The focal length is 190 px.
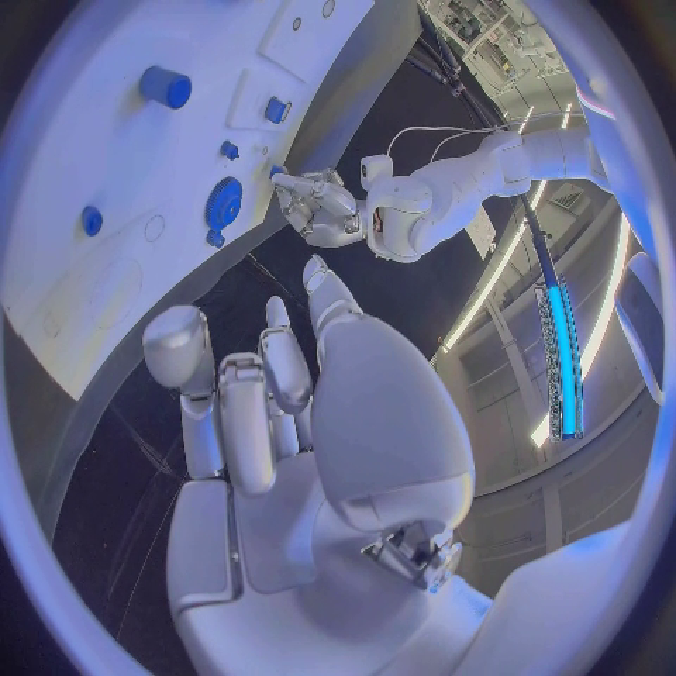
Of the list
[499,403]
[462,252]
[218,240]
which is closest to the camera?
[218,240]

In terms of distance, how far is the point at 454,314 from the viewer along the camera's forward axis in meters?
1.066

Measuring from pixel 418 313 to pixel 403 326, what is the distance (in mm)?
115

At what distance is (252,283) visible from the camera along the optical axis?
919 millimetres

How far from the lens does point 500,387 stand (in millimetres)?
2156

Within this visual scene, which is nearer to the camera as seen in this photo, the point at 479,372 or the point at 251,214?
the point at 251,214

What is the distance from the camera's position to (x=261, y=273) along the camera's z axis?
0.968 metres

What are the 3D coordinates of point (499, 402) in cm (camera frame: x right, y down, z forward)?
(255.9, 78.2, 215.9)

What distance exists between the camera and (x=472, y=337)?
2424 millimetres

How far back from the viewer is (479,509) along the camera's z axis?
113.3cm

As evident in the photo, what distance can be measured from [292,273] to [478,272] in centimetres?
116.9

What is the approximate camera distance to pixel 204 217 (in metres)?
0.189

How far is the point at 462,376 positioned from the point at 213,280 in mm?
3225

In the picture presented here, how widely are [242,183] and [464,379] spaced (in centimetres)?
326.9

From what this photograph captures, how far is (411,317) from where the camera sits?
1.073 metres

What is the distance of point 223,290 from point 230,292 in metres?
0.036

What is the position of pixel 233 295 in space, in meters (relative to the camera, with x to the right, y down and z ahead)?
(-0.467, -0.164, 0.824)

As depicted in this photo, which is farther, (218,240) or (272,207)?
(272,207)

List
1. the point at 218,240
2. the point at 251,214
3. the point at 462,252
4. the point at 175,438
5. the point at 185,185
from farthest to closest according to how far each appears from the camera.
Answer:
1. the point at 462,252
2. the point at 175,438
3. the point at 251,214
4. the point at 218,240
5. the point at 185,185

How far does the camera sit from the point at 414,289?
1.031m

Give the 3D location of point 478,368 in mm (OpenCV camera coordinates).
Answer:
(2288, 377, 2427)

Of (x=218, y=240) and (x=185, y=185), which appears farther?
(x=218, y=240)

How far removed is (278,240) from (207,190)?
33.67 inches
